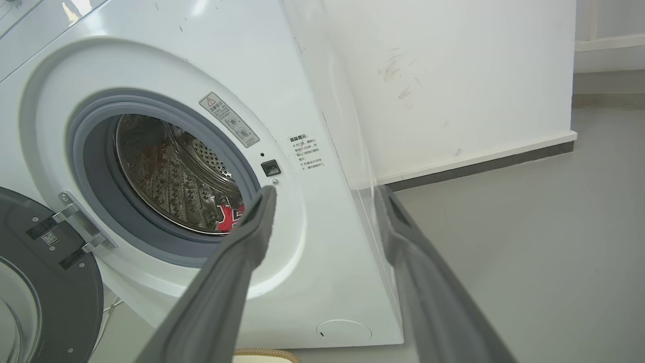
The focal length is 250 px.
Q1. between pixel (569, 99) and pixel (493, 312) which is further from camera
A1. pixel (569, 99)

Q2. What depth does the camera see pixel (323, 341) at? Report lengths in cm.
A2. around 55.1 centimeters

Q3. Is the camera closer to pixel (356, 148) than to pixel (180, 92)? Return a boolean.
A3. false

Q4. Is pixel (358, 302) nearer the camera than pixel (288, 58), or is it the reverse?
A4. pixel (288, 58)

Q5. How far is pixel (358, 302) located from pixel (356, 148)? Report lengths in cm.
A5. around 29.8 centimeters

